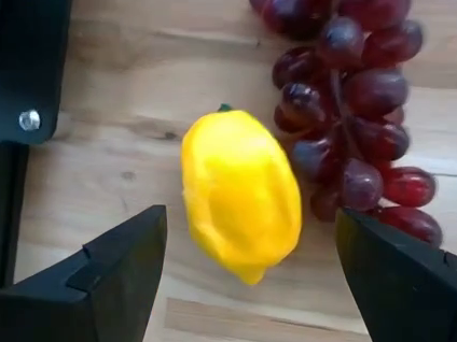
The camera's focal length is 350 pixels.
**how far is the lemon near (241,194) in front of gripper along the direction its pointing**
2.0 cm

